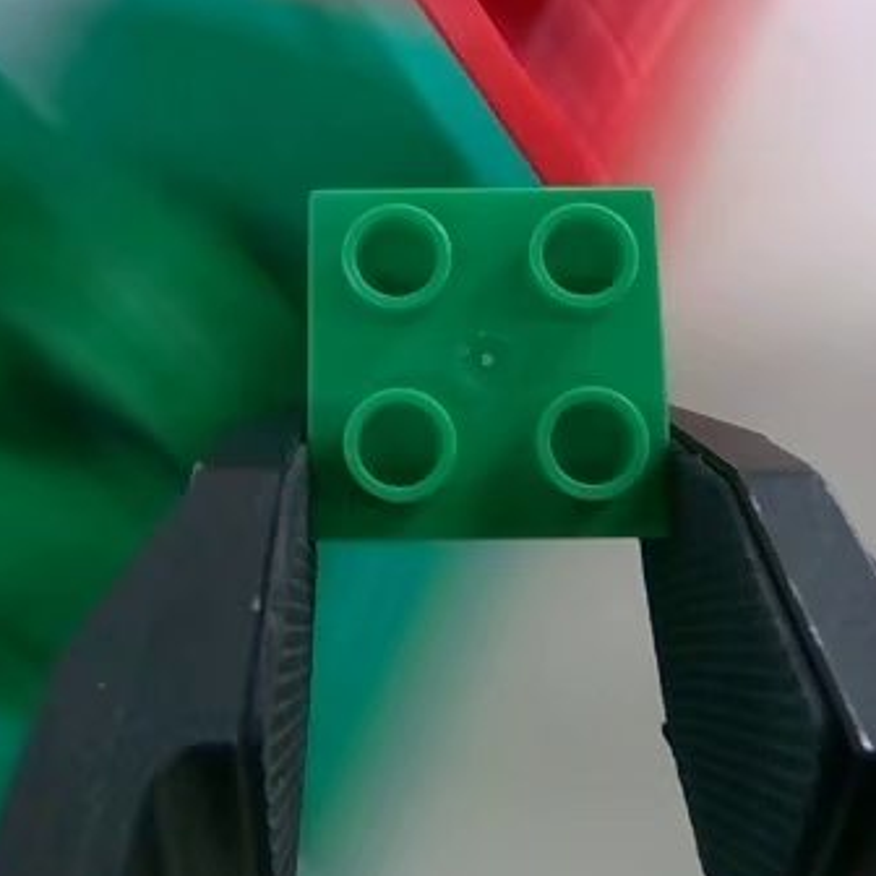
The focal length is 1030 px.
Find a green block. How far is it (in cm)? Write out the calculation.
Location: (488, 332)
Endpoints: (311, 365), (660, 361)
Size in the image = √((660 - 311)² + (365 - 361)²) = 349 px
True size ≈ 3.0 cm
Distance = focal length · true size / size in the image = 1030 · 3.0 / 349 = 8.9 cm
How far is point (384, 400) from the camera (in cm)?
8.6
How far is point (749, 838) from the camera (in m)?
0.065
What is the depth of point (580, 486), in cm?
8.4
